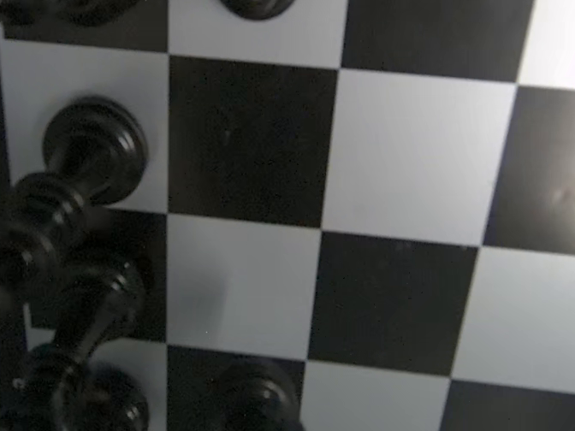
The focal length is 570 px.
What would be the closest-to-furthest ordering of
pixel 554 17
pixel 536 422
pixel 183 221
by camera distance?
pixel 554 17, pixel 183 221, pixel 536 422

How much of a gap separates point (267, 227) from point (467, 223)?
4.0cm

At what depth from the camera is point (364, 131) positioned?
10.9 centimetres

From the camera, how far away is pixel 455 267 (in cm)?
12.2

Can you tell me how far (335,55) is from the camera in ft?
0.336

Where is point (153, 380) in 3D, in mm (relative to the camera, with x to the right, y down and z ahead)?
(-32, 35, 139)

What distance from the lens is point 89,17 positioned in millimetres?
95

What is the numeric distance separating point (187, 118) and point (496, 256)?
2.63 inches

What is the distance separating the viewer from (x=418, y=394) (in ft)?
0.454

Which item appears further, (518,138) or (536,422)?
(536,422)

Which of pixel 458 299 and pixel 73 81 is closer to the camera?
pixel 73 81

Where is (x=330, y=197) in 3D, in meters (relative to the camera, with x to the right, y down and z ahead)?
(0.008, -0.004, 0.116)

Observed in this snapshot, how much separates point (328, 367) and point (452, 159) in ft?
0.172

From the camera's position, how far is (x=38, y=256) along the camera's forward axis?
0.259 feet

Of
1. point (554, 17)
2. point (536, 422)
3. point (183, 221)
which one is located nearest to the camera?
point (554, 17)

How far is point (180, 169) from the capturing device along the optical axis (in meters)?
0.114

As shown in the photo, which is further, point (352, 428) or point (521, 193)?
point (352, 428)

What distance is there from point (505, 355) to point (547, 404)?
0.63 inches

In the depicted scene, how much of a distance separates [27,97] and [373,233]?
0.073 metres

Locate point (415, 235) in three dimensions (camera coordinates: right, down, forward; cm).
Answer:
(2.5, 0.3, 11.9)

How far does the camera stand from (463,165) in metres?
0.112

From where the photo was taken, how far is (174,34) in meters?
0.101
